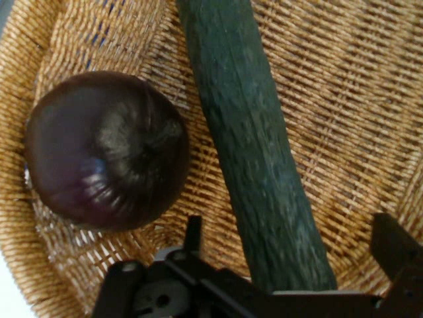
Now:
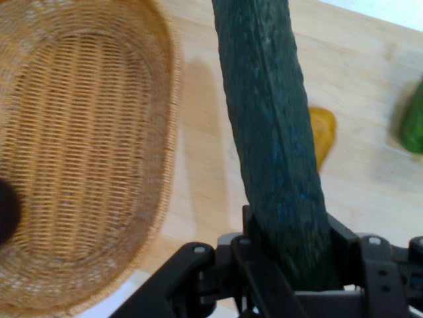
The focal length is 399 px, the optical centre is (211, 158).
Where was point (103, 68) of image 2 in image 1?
out of view
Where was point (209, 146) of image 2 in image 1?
out of view
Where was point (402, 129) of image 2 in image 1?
out of view
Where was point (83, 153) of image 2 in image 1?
[311, 98]
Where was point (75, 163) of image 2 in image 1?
[290, 112]
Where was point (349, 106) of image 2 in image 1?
out of view
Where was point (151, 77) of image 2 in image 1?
out of view
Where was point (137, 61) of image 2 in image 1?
out of view
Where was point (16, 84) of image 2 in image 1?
out of view
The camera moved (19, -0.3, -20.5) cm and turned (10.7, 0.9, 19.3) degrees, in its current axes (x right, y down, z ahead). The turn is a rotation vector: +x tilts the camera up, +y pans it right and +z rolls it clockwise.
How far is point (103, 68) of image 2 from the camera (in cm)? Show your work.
In image 1: out of view, so can't triangulate
Depth ≈ 46.2 cm
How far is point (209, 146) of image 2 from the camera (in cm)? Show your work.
In image 1: out of view, so can't triangulate
Depth ≈ 43.6 cm
